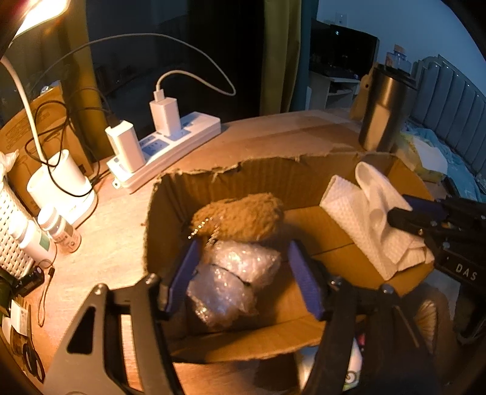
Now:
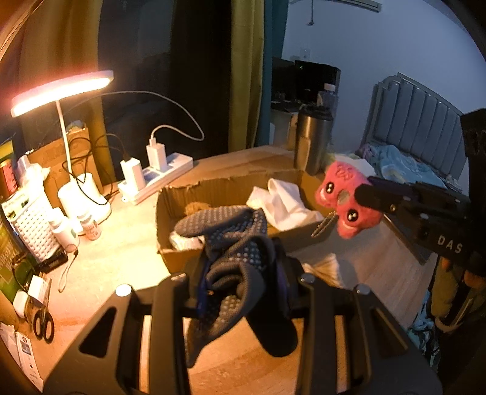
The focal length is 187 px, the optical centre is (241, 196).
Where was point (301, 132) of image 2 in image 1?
[377, 98]
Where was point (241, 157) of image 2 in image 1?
[289, 122]
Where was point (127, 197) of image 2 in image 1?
[119, 181]
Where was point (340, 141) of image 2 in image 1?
hidden
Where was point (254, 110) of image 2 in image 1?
[292, 70]
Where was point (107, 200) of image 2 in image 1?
[92, 187]
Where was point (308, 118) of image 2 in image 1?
[390, 80]
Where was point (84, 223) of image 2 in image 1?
[52, 233]
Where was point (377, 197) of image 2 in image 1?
moved
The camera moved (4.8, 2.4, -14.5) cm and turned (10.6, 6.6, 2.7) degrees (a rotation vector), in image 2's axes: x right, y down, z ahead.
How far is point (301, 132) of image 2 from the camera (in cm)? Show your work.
In image 1: (377, 98)
Lens distortion: too large to triangulate
Depth ≈ 39.9 cm
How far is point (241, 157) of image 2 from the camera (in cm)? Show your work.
In image 1: (289, 122)
Lens distortion: too large to triangulate
Depth ≈ 51.9 cm
